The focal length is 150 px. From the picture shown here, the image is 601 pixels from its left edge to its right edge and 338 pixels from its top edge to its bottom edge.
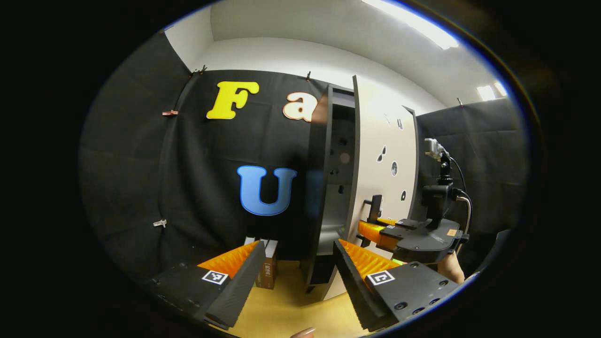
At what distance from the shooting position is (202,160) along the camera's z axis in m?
0.71

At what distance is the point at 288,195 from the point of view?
80.0 cm

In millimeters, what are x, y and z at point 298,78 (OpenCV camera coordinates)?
(-2, -735, 872)

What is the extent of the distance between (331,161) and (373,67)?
57.89 inches

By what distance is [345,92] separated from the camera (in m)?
0.45

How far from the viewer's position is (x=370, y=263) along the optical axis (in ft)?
0.28

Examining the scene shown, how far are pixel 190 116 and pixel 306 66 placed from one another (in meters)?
0.96

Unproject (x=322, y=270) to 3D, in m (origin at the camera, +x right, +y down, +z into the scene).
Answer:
(0.101, 0.496, 0.514)

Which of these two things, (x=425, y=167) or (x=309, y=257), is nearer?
(x=309, y=257)

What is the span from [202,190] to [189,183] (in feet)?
0.30

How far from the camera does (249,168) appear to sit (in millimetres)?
771

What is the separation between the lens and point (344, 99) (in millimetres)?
453

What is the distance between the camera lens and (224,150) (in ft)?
2.44

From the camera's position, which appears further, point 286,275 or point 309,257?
point 286,275

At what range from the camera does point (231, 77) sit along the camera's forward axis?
0.76 meters

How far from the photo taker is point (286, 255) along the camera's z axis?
0.79 meters

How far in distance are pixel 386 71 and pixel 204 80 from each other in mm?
1868

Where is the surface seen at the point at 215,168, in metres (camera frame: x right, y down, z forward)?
(-0.455, -0.010, 0.727)

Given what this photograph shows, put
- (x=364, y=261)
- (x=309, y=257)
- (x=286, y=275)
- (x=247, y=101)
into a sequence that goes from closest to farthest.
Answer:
(x=364, y=261) → (x=309, y=257) → (x=286, y=275) → (x=247, y=101)

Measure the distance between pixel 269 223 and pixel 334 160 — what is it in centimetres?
51.9

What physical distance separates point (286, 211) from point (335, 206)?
270 millimetres

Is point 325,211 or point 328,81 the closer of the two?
point 325,211

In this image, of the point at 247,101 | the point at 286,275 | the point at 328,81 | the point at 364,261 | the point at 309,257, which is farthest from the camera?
the point at 328,81
